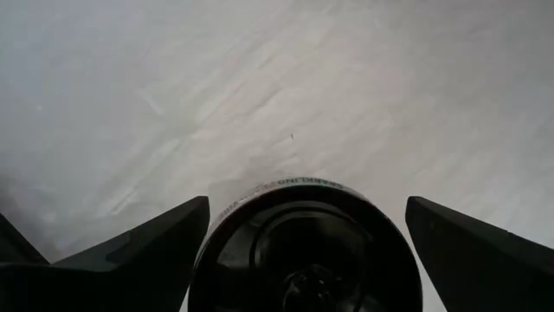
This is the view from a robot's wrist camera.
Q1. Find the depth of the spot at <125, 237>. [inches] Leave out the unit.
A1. 2.8

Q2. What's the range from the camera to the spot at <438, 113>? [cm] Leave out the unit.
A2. 23.1

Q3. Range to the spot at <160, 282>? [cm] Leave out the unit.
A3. 7.3

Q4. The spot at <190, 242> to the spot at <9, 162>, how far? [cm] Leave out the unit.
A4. 21.5

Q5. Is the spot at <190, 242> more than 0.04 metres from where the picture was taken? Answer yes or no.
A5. Yes.

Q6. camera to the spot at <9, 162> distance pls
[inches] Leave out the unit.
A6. 8.3

